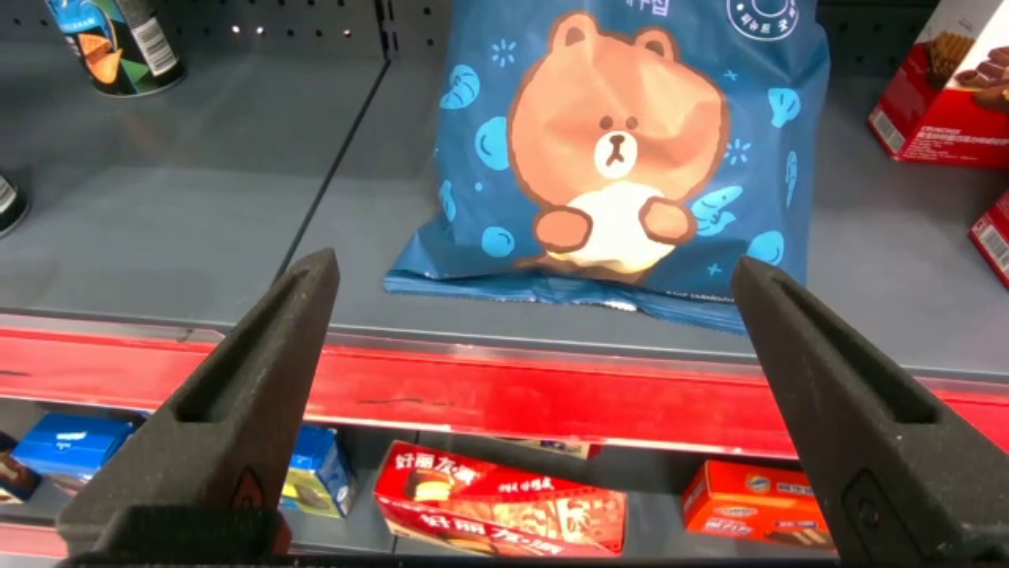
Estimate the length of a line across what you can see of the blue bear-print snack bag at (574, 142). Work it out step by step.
True size ≈ 14.1 cm
Endpoints: (440, 126), (811, 171)
Size in the image = √((811 − 440)² + (171 − 126)²) = 374 px
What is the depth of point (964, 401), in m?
0.202
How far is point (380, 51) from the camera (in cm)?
38.5
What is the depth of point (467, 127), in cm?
18.6
